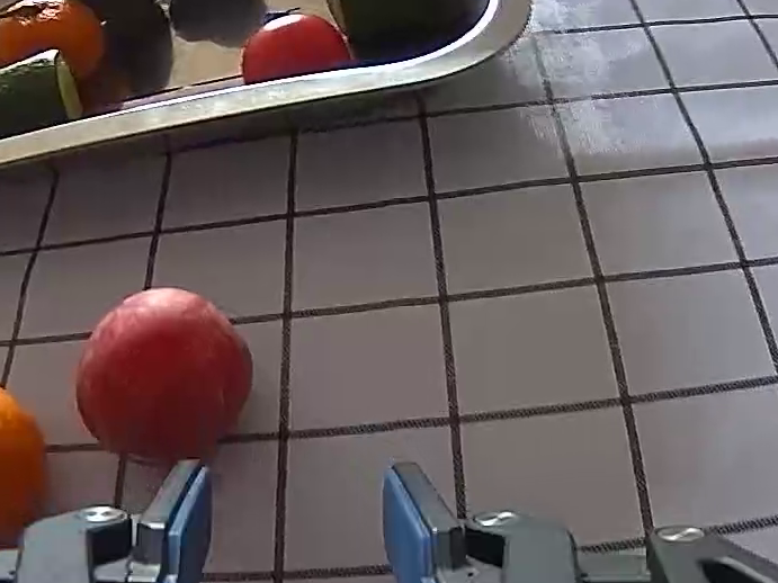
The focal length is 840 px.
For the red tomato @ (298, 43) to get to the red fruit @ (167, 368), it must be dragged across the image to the left.
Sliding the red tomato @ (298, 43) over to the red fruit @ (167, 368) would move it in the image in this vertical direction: down.
